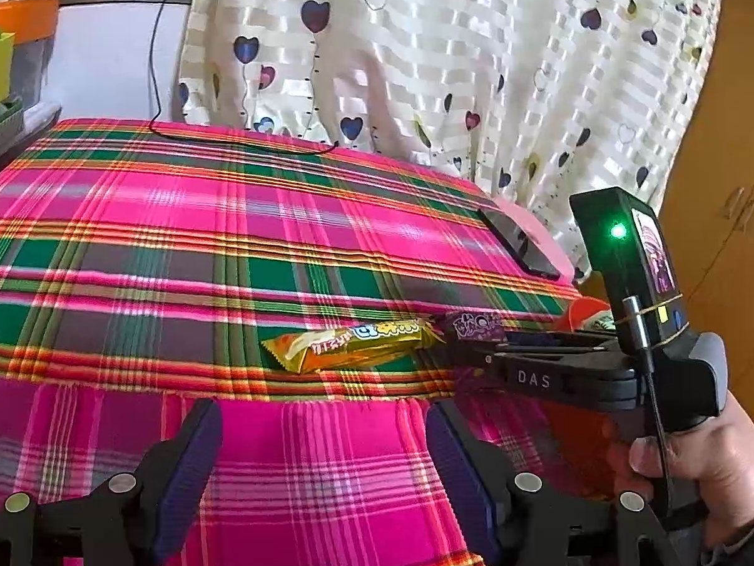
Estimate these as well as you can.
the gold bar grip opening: 1.1 inches
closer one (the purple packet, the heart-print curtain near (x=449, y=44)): the purple packet
